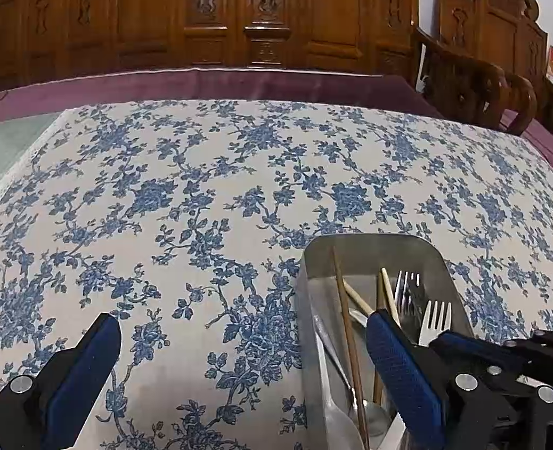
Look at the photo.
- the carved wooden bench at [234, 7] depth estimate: 98.0 cm
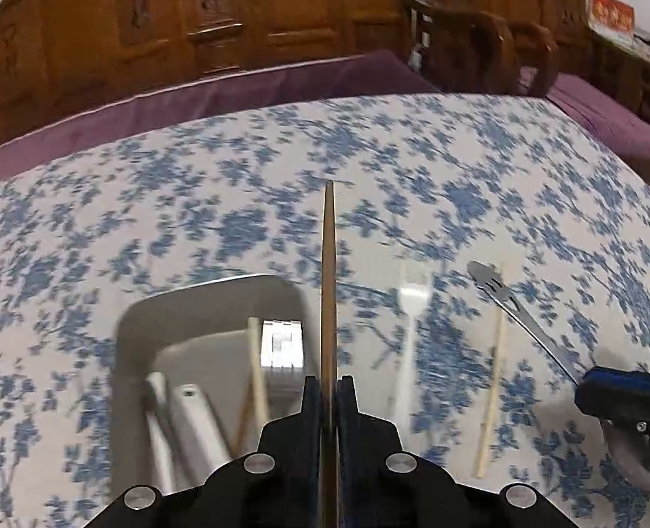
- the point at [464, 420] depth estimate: 22.3 cm
